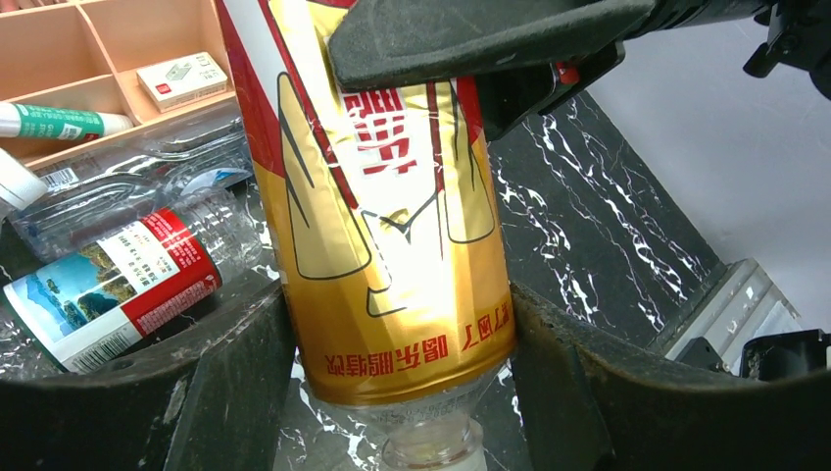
Going to the bottle at pixel (102, 296) and then back again, does the gripper move rightward first, in the camera's view?
Answer: no
With the camera's rightward direction counted as positive, is the sideways correction the gripper needs to line up with the bottle at pixel (102, 296) negative or positive?
Answer: negative
